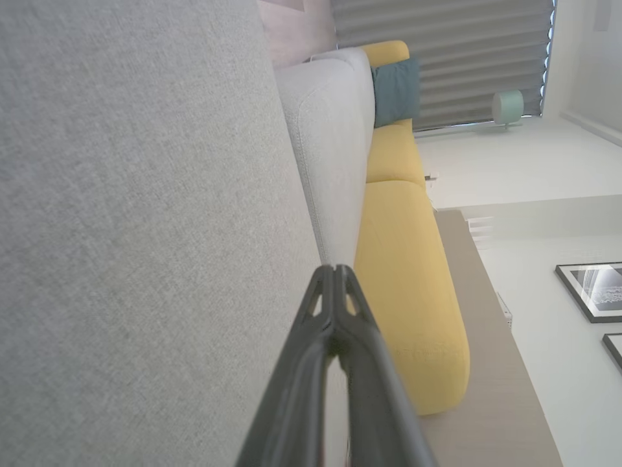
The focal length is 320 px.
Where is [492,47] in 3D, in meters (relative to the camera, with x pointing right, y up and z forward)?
(1.777, 1.831, 3.015)

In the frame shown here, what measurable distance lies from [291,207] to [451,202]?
1.883m

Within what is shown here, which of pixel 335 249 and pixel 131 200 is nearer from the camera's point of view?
pixel 131 200

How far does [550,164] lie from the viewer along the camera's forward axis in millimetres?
2203

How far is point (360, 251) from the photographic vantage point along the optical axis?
1.146 m

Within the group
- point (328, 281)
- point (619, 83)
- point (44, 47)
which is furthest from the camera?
point (619, 83)

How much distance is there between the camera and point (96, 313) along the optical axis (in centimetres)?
13.7

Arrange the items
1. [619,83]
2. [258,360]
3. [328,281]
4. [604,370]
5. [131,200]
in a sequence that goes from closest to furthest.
[328,281], [131,200], [258,360], [604,370], [619,83]

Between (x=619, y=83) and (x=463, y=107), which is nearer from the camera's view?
(x=619, y=83)

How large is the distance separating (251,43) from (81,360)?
30.8 cm

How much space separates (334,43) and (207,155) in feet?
11.059

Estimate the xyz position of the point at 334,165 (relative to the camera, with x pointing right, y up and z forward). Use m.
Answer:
(0.054, 0.153, 0.724)

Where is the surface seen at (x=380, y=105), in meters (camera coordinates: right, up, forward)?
(0.561, 1.029, 2.551)

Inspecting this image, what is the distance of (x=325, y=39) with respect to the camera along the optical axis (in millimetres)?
2642

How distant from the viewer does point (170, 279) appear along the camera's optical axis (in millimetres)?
176

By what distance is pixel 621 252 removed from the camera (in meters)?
1.656

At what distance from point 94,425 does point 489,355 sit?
1181mm

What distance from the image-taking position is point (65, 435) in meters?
0.123

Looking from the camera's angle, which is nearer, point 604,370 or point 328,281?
point 328,281

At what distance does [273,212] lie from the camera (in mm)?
312

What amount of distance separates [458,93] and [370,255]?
2.985 meters

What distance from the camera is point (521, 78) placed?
10.126 ft

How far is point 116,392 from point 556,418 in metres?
1.425
